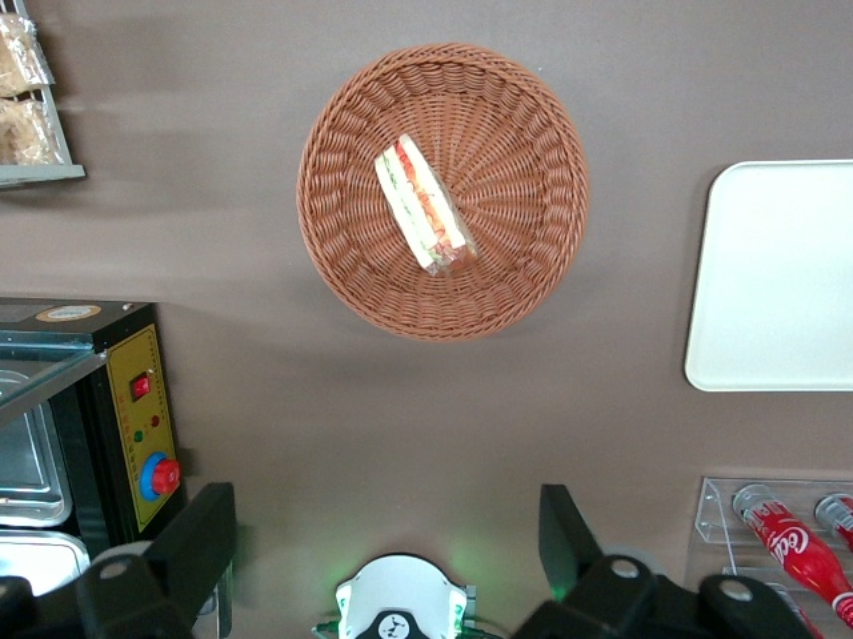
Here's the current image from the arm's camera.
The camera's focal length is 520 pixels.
> What's the minimum gripper opening that fits around the round reddish-brown basket?
Just about 29.3 cm.
> Wider than 7.8 cm? I mean the sandwich. Reply YES or NO.
NO
> how far away is the round reddish-brown basket from the camera in this shot
It's about 56.1 cm away.
> Quick one: the sandwich or the cream tray, which is farther out from the camera?
Probably the cream tray.
